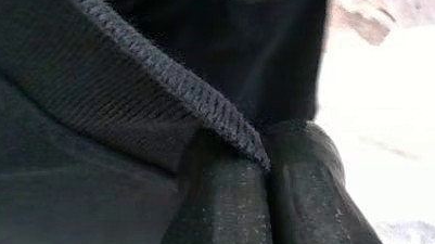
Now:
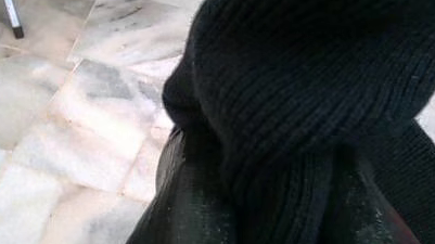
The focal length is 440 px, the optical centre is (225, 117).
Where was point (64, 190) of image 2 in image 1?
hidden
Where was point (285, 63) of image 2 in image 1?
moved
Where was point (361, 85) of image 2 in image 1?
moved
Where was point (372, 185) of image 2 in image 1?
on the gripper
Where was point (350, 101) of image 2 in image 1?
moved
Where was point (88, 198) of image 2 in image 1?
hidden
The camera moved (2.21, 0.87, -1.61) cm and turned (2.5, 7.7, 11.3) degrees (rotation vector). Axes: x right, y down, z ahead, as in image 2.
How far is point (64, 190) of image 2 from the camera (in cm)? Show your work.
Same point in image 1: hidden, so can't triangulate
Estimated depth ≈ 93.8 cm
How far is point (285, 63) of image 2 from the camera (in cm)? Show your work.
Same point in image 1: it moved, so can't triangulate
Estimated depth ≈ 6.0 cm
